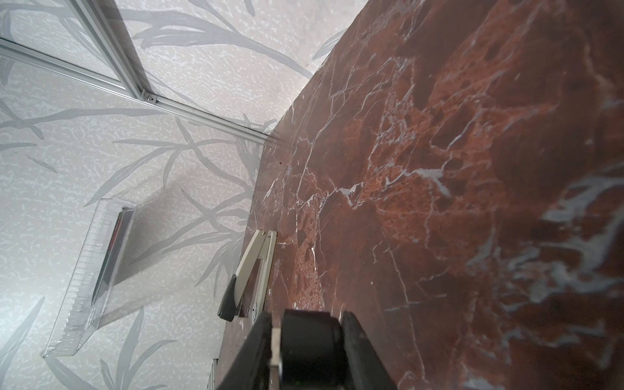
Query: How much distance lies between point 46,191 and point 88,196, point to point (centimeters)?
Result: Around 9.0cm.
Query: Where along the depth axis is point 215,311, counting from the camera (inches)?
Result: Around 29.4in.
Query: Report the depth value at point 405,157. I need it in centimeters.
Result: About 15.3cm.
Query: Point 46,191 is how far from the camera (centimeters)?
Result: That's 59.9cm.
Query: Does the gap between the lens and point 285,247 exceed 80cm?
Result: no
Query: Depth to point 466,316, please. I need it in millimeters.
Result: I'd estimate 99mm.
